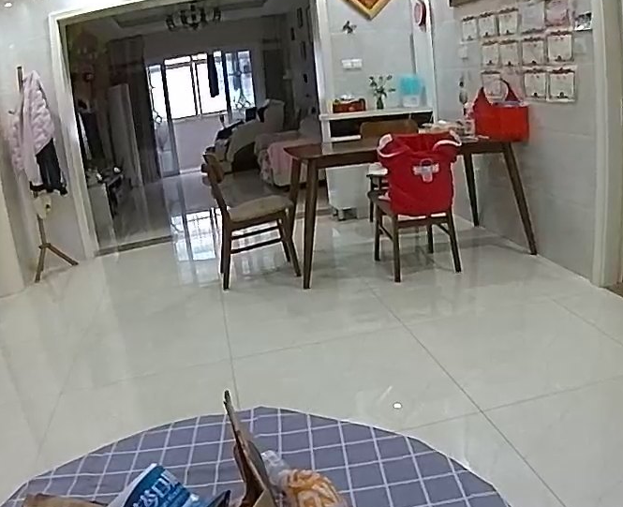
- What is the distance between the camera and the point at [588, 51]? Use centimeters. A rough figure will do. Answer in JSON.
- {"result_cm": 253}
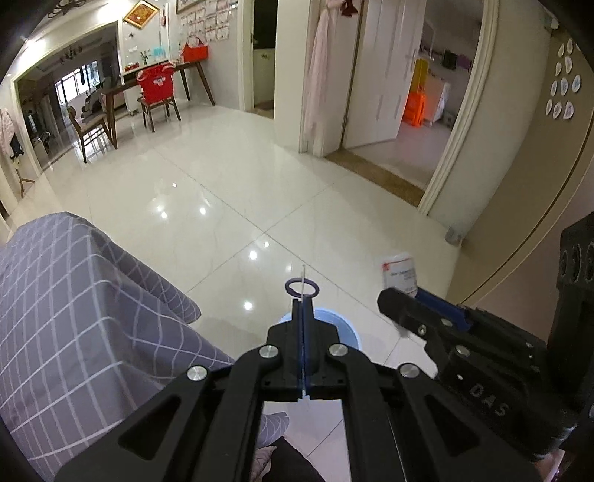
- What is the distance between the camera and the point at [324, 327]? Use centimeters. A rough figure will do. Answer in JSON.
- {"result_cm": 10}
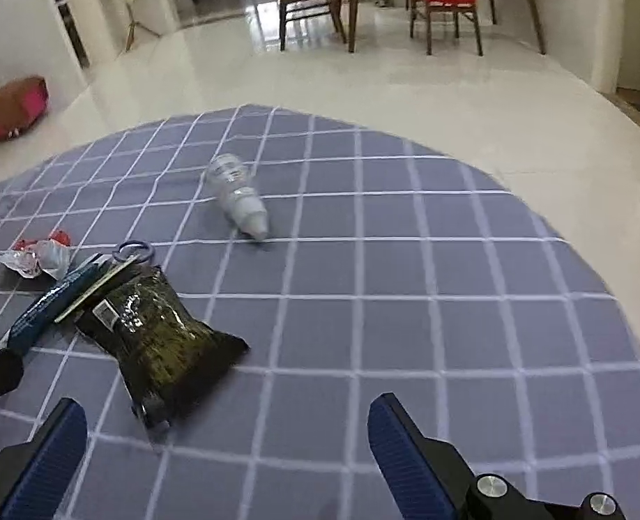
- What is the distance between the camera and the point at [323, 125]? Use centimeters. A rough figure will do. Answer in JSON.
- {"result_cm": 31}
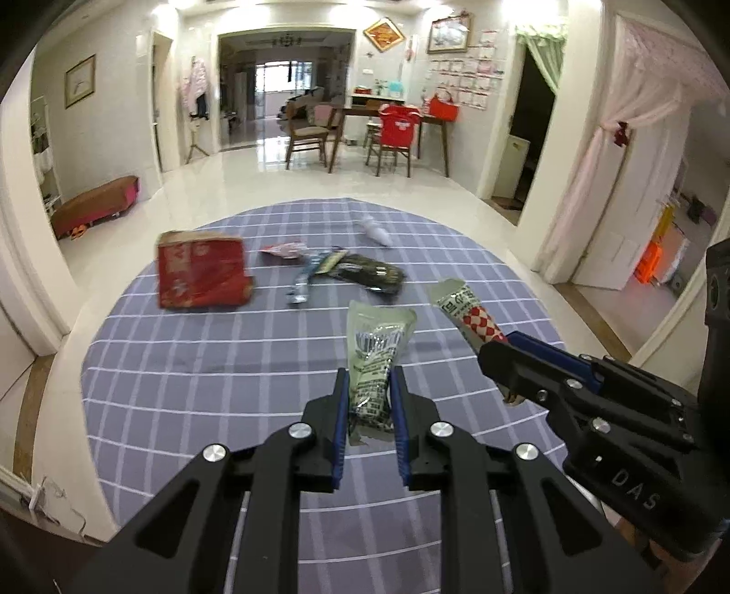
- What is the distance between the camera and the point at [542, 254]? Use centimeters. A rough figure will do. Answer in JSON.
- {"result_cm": 158}
